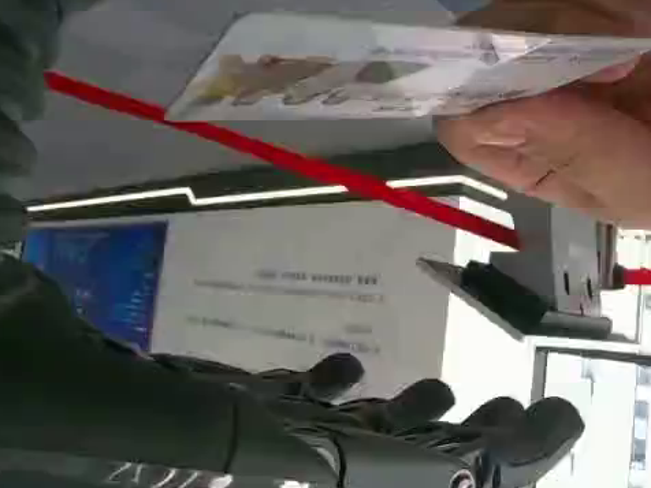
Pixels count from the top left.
the camera and pixel x=389, y=364 less than 5.8 meters apart? True or false? -> True
Let me know the depth of pixel x=453, y=364. I need it in m. Roughly is fine. -> 3.1
what is distance between pixel x=171, y=308 and pixel x=389, y=364
I need it in m. Roughly is fine. -> 2.7
Which is closer to the camera if you compare pixel x=554, y=388 and pixel x=566, y=260? -> pixel x=566, y=260
What's the depth of pixel x=424, y=181 in this frame? I need it in m. Roughly is fine. -> 3.5
Need depth of pixel x=171, y=308 from the camera. I need it in m. Roughly is fine. -> 5.4
How far off is pixel x=553, y=242 from whoever took this picture? I need it in m. Roughly is fine. -> 1.1
How far are pixel x=566, y=260 and pixel x=453, y=364 from each other? I need it in m. Roughly is fine. -> 2.1
